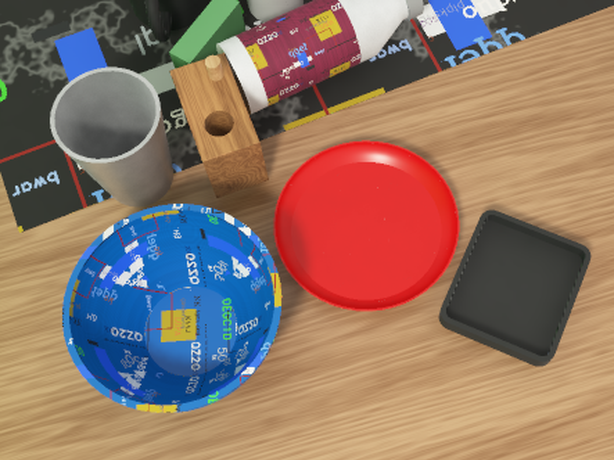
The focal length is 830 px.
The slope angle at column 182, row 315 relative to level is 0°.
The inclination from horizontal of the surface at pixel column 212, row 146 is 0°.
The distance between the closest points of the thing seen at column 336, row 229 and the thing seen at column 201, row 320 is 2.9 centimetres.
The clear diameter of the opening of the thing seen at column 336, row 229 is 13.5 centimetres.
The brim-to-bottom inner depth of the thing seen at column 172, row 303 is 6.2 centimetres.
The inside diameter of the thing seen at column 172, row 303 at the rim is 13.3 centimetres.
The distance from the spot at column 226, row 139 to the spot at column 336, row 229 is 10.6 centimetres.
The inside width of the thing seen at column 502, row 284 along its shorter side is 7.8 centimetres.
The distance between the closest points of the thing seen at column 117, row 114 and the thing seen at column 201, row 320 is 3.1 centimetres.
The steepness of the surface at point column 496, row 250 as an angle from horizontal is 0°.
